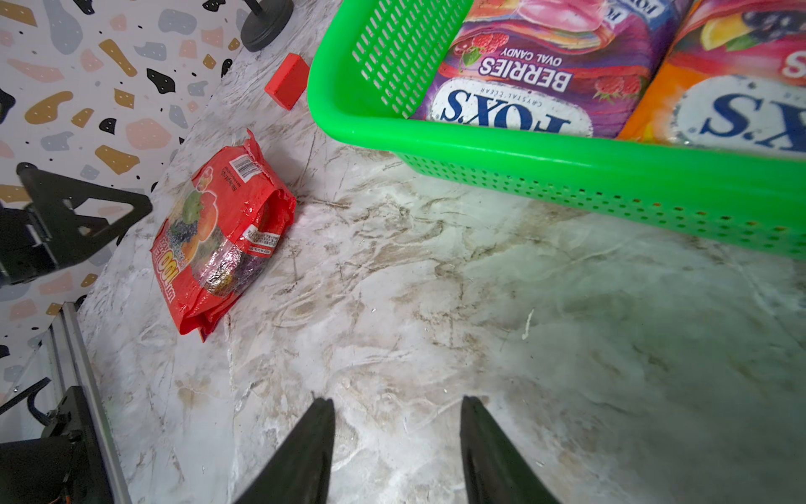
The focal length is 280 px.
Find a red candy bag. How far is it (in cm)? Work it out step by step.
Pixel: (228, 221)
Edges: (166, 298), (271, 170)
Size in the image = sqrt((271 - 166)^2 + (298 - 170)^2) = 166 px
True size: about 16.1 cm
Depth = focal length * true size / size in the image = 280 * 16.1 / 166 = 27.2 cm
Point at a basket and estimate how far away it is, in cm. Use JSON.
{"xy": [726, 196], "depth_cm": 7.9}
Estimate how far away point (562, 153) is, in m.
0.10
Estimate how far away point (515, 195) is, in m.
0.20
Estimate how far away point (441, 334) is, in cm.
19.5
